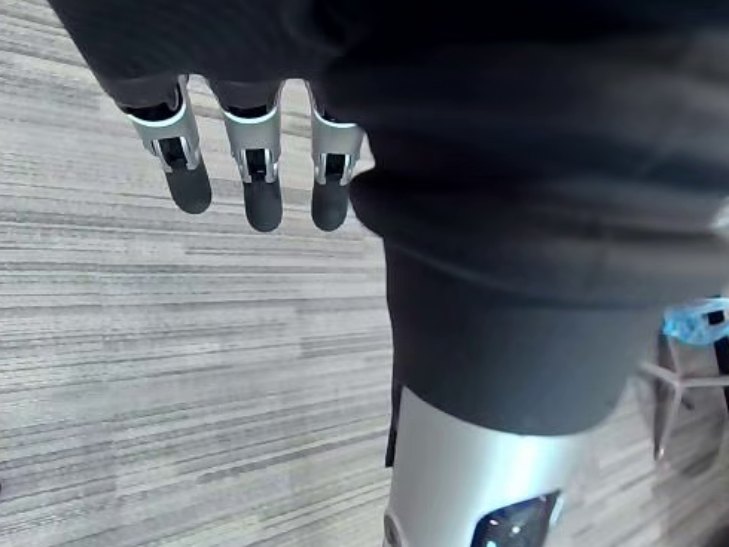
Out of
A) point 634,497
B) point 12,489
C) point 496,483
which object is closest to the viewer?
point 496,483

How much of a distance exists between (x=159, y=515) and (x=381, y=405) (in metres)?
0.380

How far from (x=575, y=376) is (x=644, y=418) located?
1481mm

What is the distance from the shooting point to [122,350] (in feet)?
1.870

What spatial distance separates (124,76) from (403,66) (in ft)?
0.214

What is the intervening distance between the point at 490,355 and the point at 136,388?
2.006ft

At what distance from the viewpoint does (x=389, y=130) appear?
0.207 ft

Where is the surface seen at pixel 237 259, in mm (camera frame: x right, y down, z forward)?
(-196, -21, 684)

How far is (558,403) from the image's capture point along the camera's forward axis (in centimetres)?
6.7

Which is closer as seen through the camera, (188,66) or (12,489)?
(188,66)

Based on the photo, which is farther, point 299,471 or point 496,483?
point 299,471

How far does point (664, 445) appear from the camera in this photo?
4.286 feet

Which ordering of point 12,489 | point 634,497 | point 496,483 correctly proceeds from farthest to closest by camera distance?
1. point 634,497
2. point 12,489
3. point 496,483

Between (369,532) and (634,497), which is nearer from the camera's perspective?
(369,532)

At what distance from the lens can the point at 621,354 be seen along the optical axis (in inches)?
2.57

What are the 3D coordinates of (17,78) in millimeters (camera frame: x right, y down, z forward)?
(-436, -245, 557)

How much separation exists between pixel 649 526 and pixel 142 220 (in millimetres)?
1402

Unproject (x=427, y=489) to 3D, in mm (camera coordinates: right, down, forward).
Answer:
(11, 39, 81)

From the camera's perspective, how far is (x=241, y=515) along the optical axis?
62.0 cm

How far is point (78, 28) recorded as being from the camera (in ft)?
0.250

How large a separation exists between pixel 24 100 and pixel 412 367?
0.689m

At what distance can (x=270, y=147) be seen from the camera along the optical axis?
166 mm

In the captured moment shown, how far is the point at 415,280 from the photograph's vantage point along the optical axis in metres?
0.070
